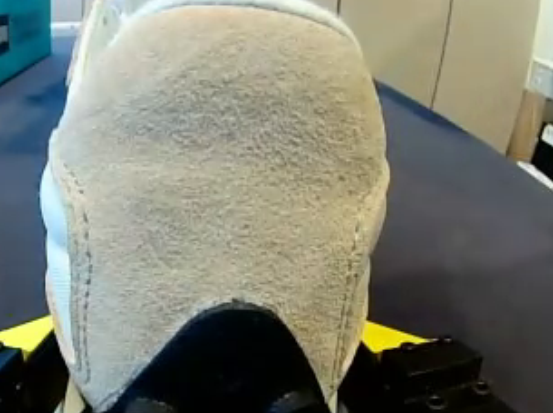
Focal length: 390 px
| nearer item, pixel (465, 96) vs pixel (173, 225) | Pixel (173, 225). |
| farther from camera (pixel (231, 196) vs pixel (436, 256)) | Pixel (436, 256). |
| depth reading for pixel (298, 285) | 7.4 centimeters. |
